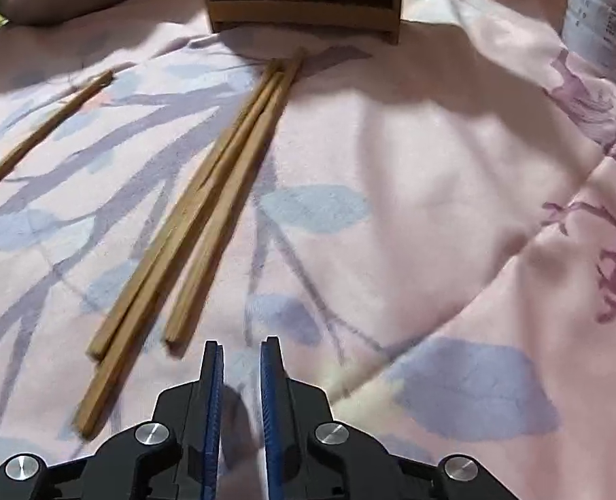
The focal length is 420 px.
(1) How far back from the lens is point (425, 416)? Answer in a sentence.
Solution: From the viewpoint of this photo, point (425, 416) is 0.120 m away.
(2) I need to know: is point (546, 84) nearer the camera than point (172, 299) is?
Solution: No
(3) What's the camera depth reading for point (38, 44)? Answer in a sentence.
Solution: Point (38, 44) lies at roughly 0.301 m from the camera.
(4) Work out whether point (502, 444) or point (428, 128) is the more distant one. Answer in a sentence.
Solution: Looking at point (502, 444) and point (428, 128), the one further back is point (428, 128).
